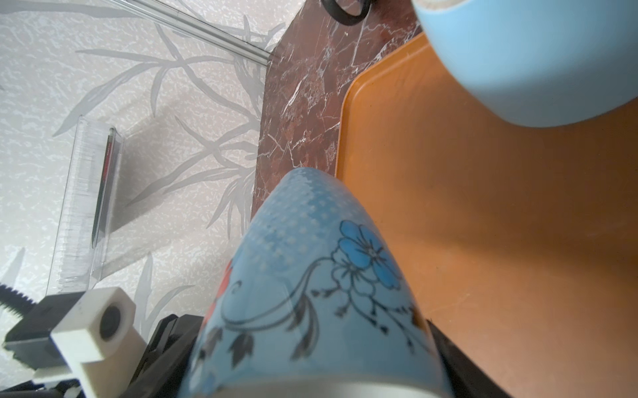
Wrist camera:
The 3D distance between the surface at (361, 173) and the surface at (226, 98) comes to 58.0cm.
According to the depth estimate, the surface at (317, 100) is 38.1cm from the camera.
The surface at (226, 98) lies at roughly 67.9cm from the camera.
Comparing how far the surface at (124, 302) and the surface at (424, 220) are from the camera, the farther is the surface at (424, 220).
